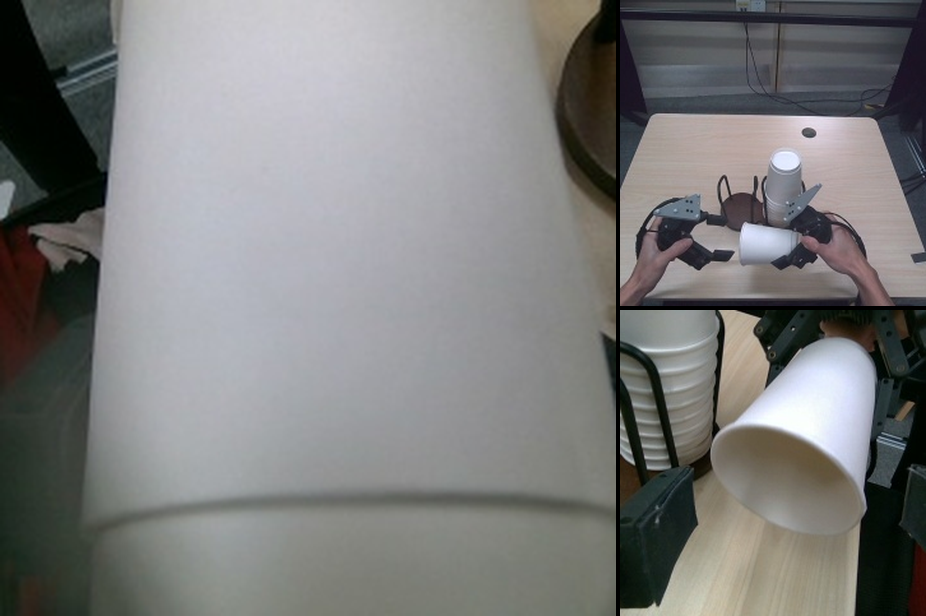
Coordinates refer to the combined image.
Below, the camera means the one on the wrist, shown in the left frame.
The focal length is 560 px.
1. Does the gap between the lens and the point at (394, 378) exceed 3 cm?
Yes
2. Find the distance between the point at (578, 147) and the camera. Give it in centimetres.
19.7
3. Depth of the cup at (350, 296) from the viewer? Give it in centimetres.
5.7
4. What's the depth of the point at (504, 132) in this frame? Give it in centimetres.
6.8
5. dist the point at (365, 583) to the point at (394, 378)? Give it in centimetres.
1.9
